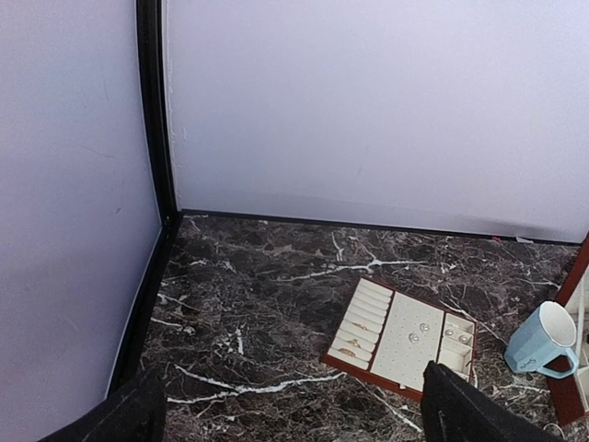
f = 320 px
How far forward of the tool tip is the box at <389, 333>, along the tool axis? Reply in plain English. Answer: The forward offset of the box at <389, 333> from the gripper's fingertips along the approach axis is 0.247 metres.
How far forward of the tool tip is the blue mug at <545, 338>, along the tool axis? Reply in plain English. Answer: The forward offset of the blue mug at <545, 338> from the gripper's fingertips along the approach axis is 0.160 metres.
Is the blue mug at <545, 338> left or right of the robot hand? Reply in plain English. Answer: With the gripper as reference, the blue mug at <545, 338> sits to the right.
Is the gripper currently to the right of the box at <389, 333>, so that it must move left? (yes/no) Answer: no
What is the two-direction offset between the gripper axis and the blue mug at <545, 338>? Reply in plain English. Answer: In the end effector's frame, pointing the fingers straight at the blue mug at <545, 338> calls for a shift of 0.352 metres to the right and 0.185 metres down.
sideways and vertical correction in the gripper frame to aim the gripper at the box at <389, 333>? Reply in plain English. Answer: The sideways and vertical offset from the gripper's axis to the box at <389, 333> is 0.140 metres to the right and 0.219 metres down.
